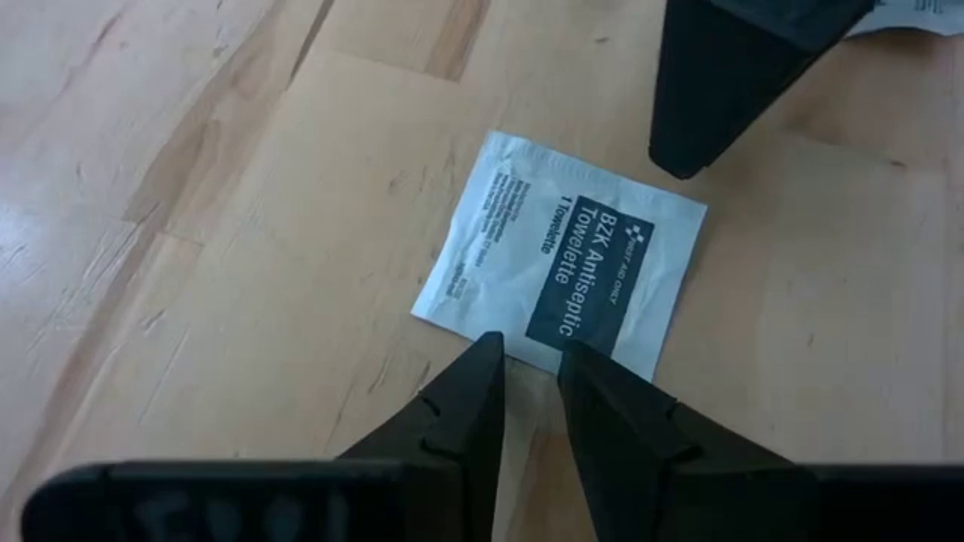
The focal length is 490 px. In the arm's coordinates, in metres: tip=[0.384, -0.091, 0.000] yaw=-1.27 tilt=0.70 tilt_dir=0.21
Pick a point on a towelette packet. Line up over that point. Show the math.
Towelette packet: pixel (561, 252)
Going straight down, the gripper lands at: (531, 360)
Offset right in the image ≈ 0.006 m
Offset up in the image ≈ 0.021 m
Image right, in the arm's axes = (cos(yaw), sin(yaw)) = (cos(-1.27), sin(-1.27)) = (0.296, -0.955)
Image up, in the arm's axes = (-sin(yaw), cos(yaw)) = (0.955, 0.296)
Move = offset right × image right + offset up × image up = 0.006 × (0.296, -0.955) + 0.021 × (0.955, 0.296) = (0.022, 0.000) m
New position = tip + move = (0.384, -0.091) + (0.022, 0.000) = (0.406, -0.091) m
Distance to move = √(0.022² + 0.000²) = 0.022 m
Lined up already (within 0.02 m)? 0.022 ≥ 0.02, so no
